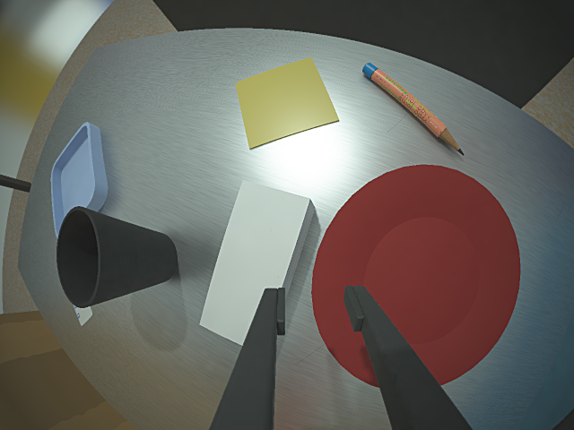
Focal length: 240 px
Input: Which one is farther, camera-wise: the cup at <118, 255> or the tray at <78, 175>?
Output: The tray lies farther out.
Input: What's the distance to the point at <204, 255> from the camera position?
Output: 22.8 centimetres or so.
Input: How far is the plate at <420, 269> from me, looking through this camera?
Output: Somewhere near 18.2 centimetres.
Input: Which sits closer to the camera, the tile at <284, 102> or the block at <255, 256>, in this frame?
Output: The nearer one is the block.
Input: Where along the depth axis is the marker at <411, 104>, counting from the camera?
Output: 19.4 centimetres or so.
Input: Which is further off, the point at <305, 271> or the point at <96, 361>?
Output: The point at <96, 361> is farther.
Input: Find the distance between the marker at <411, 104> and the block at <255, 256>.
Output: Looks like 19.7 centimetres.
